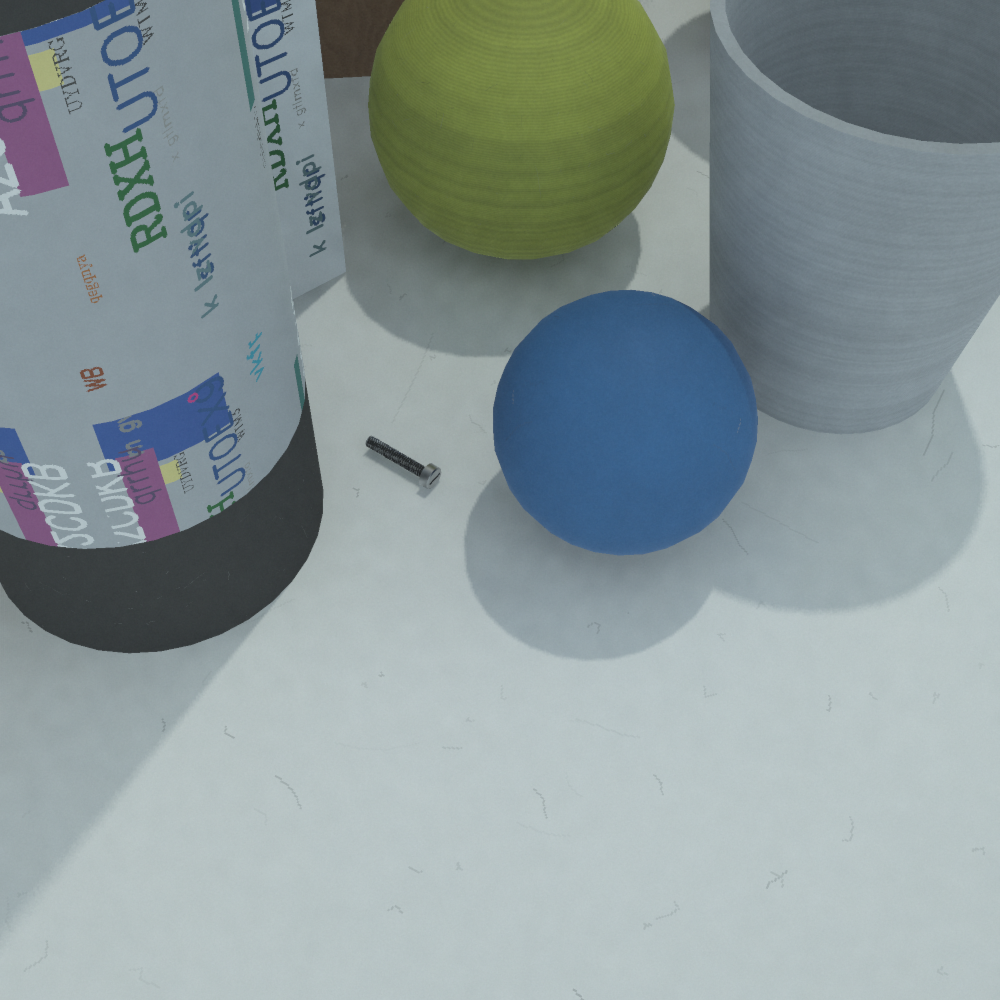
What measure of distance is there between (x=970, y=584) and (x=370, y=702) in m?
0.136

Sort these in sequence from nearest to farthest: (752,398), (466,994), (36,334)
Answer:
(36,334) → (466,994) → (752,398)

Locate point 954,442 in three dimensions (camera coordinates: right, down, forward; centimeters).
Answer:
(11.0, -1.4, 32.4)

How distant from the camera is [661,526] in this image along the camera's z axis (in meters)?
0.273

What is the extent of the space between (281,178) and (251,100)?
4.11 inches

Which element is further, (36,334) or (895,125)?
(895,125)

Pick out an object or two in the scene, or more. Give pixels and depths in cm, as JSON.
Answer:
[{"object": "ball", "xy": [625, 422], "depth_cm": 26.1}]

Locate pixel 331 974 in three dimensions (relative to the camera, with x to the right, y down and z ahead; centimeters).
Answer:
(-3.1, 8.8, 24.8)

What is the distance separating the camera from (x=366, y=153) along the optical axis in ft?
1.262

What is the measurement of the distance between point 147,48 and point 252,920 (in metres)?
0.158

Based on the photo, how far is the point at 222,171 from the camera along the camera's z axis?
0.688 ft

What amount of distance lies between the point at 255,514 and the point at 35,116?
4.21 inches

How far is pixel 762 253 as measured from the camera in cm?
28.5

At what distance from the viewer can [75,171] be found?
0.188 meters

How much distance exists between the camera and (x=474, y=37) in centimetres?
30.6

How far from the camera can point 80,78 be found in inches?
7.01

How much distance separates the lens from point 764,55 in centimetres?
30.4

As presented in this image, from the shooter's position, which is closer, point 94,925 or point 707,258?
point 94,925
